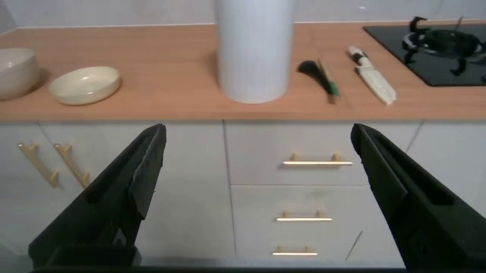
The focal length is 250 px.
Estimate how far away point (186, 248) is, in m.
0.925
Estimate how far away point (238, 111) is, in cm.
46.1
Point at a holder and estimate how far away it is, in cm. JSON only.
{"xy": [254, 49], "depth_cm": 41.0}
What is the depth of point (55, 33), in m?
0.858
